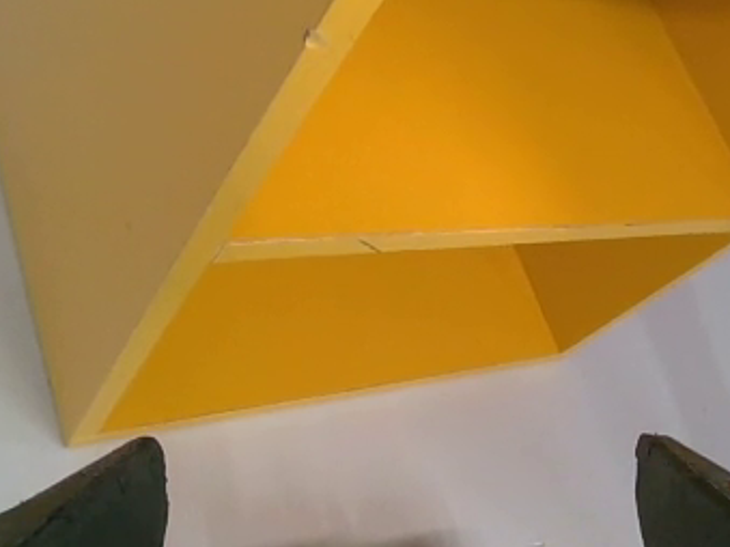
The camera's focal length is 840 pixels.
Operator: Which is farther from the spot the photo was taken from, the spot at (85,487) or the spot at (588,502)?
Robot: The spot at (588,502).
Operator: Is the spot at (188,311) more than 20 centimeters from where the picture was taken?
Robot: Yes.
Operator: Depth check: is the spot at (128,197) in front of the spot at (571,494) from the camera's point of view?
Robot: Yes.
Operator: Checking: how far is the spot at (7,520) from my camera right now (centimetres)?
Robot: Approximately 10.6 centimeters.
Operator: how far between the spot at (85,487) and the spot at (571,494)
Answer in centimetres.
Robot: Approximately 47.0 centimeters.
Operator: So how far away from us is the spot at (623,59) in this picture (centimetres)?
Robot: Approximately 45.3 centimeters.
